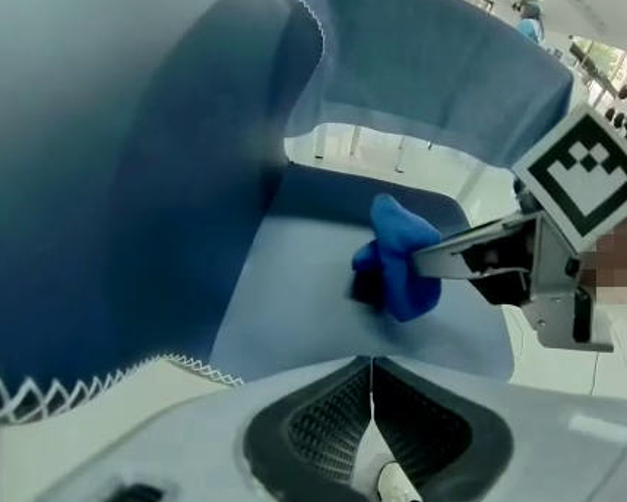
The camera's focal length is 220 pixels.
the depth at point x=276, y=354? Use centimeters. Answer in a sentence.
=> Looking through the camera, point x=276, y=354 is about 21.9 centimeters away.
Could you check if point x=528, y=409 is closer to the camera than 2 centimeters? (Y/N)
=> N
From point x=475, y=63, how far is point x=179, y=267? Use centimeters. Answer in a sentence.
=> A straight line from point x=475, y=63 to point x=179, y=267 would be 54.7 centimeters long.
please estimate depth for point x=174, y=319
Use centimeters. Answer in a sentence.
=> From the lens, point x=174, y=319 is about 16.5 centimeters away.
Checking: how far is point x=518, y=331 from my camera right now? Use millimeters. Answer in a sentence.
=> In camera coordinates, point x=518, y=331 has a depth of 600 millimeters.
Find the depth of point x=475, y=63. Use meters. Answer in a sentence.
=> Point x=475, y=63 appears at a camera distance of 0.263 meters.
